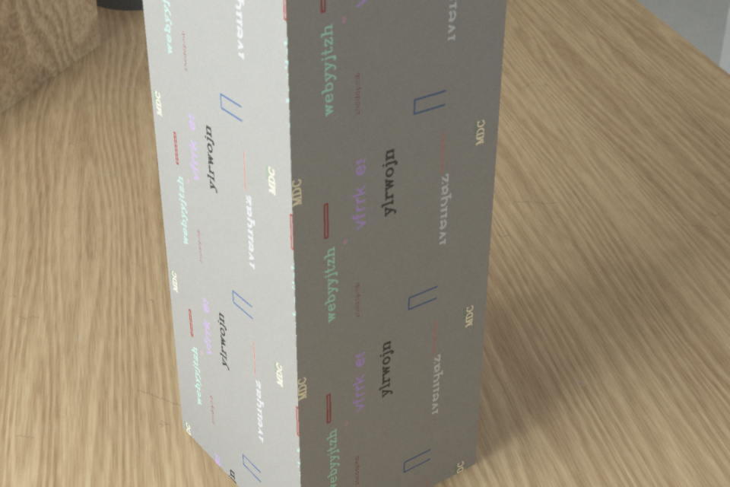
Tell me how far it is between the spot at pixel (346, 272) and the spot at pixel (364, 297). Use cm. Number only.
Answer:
1.2
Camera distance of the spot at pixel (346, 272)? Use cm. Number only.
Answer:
31.2
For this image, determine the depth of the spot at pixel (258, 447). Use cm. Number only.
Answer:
35.4
